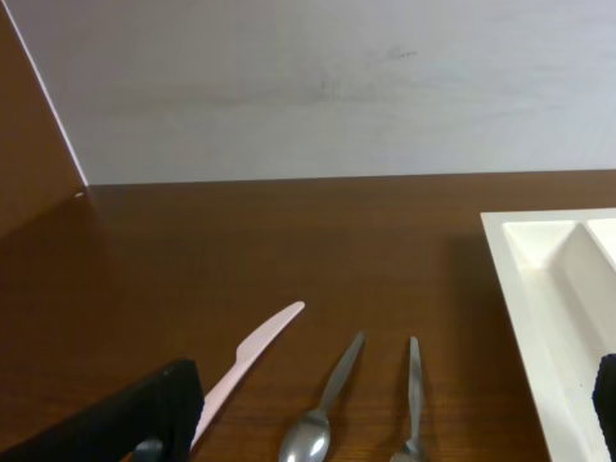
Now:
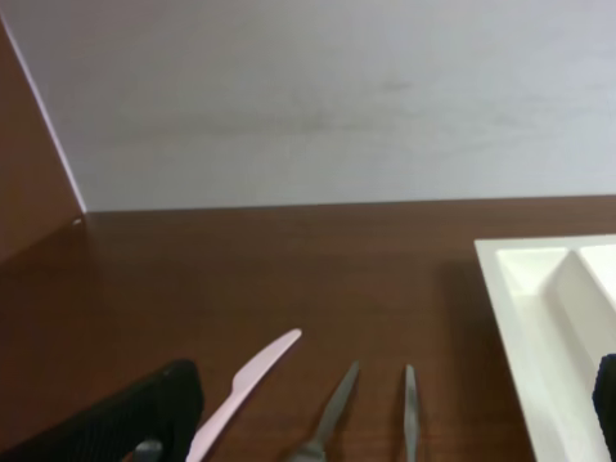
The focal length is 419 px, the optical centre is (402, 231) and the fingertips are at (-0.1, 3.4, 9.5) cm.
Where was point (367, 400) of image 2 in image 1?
[371, 370]
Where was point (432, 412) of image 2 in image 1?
[436, 382]
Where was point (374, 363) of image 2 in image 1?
[379, 334]
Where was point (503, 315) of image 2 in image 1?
[509, 289]
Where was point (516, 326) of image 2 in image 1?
[522, 299]
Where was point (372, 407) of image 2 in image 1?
[376, 377]
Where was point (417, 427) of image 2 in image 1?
[421, 397]
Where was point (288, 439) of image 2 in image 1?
[292, 408]
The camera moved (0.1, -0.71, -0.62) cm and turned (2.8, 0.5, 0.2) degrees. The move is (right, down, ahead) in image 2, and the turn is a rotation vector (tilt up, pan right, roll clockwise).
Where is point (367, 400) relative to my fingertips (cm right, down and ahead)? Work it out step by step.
Match in image 1: (371, 370)
Lens distortion: small
Corrected for the turn = (371, 370) rotated by (-2.8, -0.5, -0.2) degrees = (367, 393)
Parallax in y = 393 - 400 = -7 px, too small to triangulate
Depth by eye: about 31.1 cm
Right of the camera: about -2.6 cm
Down from the camera: about 12.7 cm
From the fingertips = (right, down, depth) - fingertips = (-2.6, 12.7, 31.1) - (-0.1, 3.4, 9.5) = (-2.5, 9.3, 21.6) cm
Between the fingers? no
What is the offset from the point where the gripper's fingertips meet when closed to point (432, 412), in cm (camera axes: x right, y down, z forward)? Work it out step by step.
Match in image 1: (436, 382)
Lens distortion: small
Corrected for the turn = (436, 382) rotated by (-2.8, -0.5, -0.2) degrees = (434, 405)
Parallax in y = 405 - 412 = -7 px, too small to triangulate
Depth by eye: about 29.9 cm
Right of the camera = (x - centre x) * depth / focal length = (432 - 402) * 29.9 / 419 = 2.1 cm
Down from the camera = (y - centre y) * depth / focal length = (412 - 231) * 29.9 / 419 = 12.9 cm
From the fingertips = (right, down, depth) - fingertips = (2.1, 12.9, 29.9) - (-0.1, 3.4, 9.5) = (2.2, 9.5, 20.4) cm
Between the fingers? no
